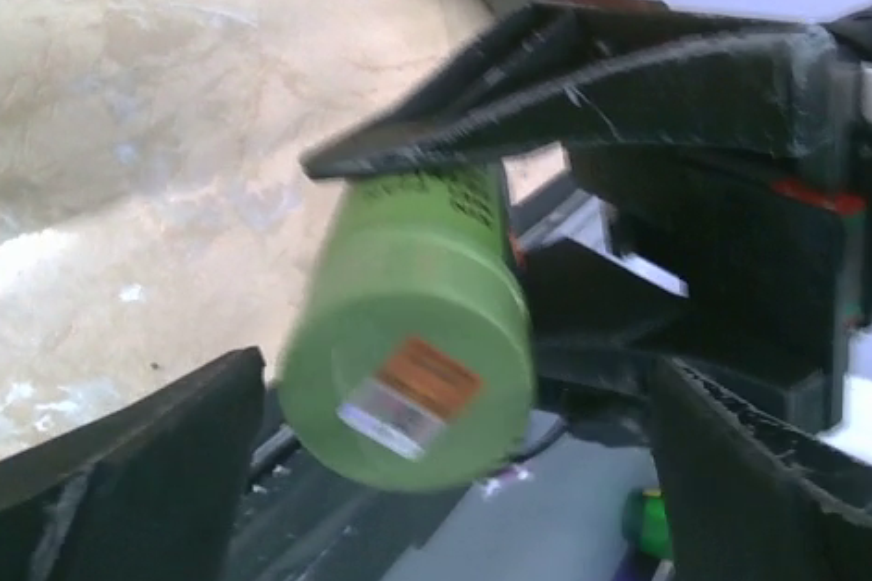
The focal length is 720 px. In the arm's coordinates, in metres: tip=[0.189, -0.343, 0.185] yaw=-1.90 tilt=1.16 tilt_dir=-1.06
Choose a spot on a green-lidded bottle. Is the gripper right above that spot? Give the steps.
Green-lidded bottle: pixel (408, 387)
Going straight down, the gripper lands at: (451, 365)
Gap right in the image ≈ -0.012 m
Gap up in the image ≈ -0.002 m
Image right, in the arm's axes = (cos(yaw), sin(yaw)) = (cos(-1.90), sin(-1.90)) = (-0.323, -0.946)
Image up, in the arm's axes = (-sin(yaw), cos(yaw)) = (0.946, -0.323)
Move = gap right × image right + gap up × image up = -0.012 × (-0.323, -0.946) + (-0.002) × (0.946, -0.323) = (0.002, 0.012) m
Target = tip + move = (0.189, -0.343) + (0.002, 0.012) = (0.191, -0.331) m
Length of the move = √(0.002² + 0.012²) = 0.012 m
Lined up (within 0.02 m)? 0.012 < 0.02, so yes
